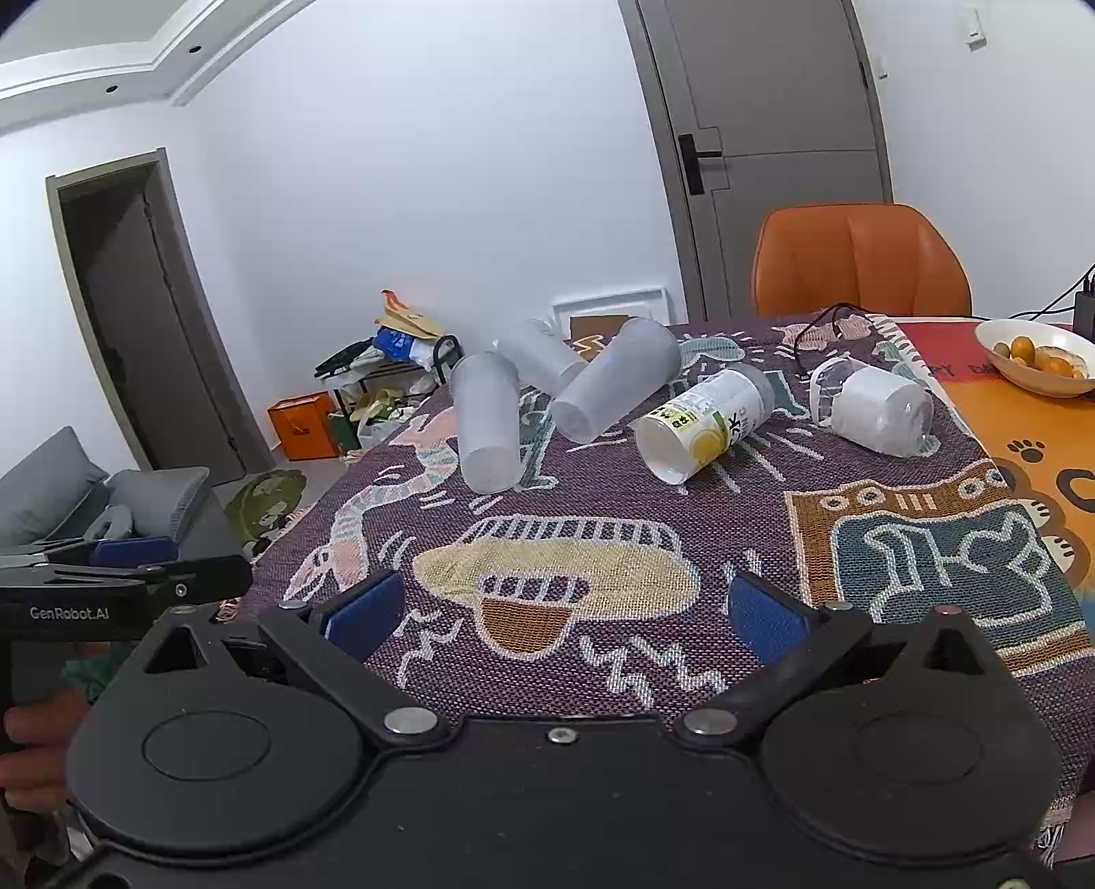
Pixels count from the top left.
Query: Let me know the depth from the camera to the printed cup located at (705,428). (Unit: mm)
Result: roughly 385 mm
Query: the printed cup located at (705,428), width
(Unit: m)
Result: roughly 0.058 m
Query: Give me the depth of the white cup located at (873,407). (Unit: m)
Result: roughly 0.349 m
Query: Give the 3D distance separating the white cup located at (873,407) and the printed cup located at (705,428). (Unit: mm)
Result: roughly 141 mm
